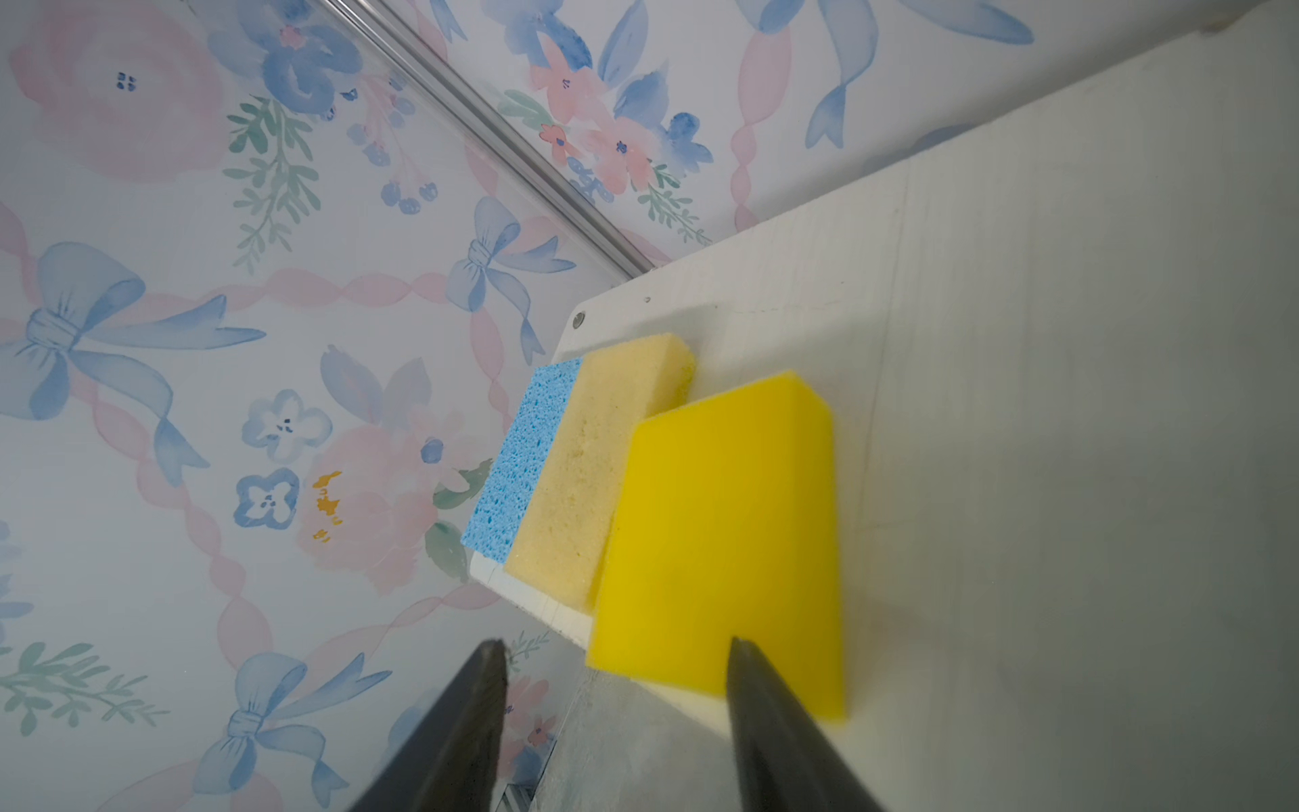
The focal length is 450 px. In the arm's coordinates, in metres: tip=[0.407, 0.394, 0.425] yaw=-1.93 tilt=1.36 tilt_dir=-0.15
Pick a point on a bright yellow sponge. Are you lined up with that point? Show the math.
Bright yellow sponge: at (718, 536)
Going straight down, the gripper lands at: (710, 702)
Gap right in the picture ≈ 0.012 m
Gap up in the picture ≈ 0.037 m
Picture right, in the arm's axes = (cos(yaw), sin(yaw)) = (cos(-1.93), sin(-1.93)) = (-0.352, -0.936)
Picture up, in the arm's axes = (-sin(yaw), cos(yaw)) = (0.936, -0.352)
Move = gap right × picture right + gap up × picture up = 0.012 × (-0.352, -0.936) + 0.037 × (0.936, -0.352) = (0.030, -0.024) m
New position = tip + move = (0.407, 0.394) + (0.030, -0.024) = (0.437, 0.370) m
Distance to move = √(0.030² + (-0.024)²) = 0.038 m
Lined up (within 0.02 m)? 0.038 ≥ 0.02, so no
